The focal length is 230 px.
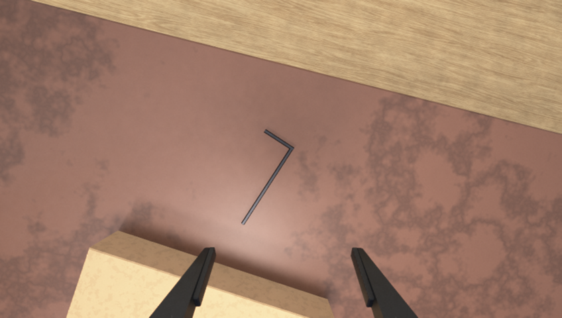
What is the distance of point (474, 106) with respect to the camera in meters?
0.839

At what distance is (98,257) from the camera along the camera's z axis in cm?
16.9

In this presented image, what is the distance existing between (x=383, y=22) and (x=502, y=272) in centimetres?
82.7

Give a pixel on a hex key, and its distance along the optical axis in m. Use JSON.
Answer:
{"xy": [273, 175], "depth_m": 0.202}

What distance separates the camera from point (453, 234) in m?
0.218

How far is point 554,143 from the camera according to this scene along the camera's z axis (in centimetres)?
21.5

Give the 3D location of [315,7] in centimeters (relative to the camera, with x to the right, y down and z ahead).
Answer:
(11.7, -51.0, 78.2)

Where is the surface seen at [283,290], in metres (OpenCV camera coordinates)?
(0.002, 0.116, 0.204)

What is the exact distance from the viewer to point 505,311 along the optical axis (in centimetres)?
22.8

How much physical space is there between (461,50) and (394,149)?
2.933 feet

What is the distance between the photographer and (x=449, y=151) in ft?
0.692

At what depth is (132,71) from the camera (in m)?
0.191

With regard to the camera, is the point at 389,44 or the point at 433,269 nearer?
the point at 433,269

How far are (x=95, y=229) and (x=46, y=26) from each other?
0.170 meters

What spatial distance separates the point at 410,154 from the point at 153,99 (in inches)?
9.00

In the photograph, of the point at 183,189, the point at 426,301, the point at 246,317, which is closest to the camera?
the point at 246,317

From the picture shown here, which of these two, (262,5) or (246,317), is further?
(262,5)

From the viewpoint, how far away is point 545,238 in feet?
0.732
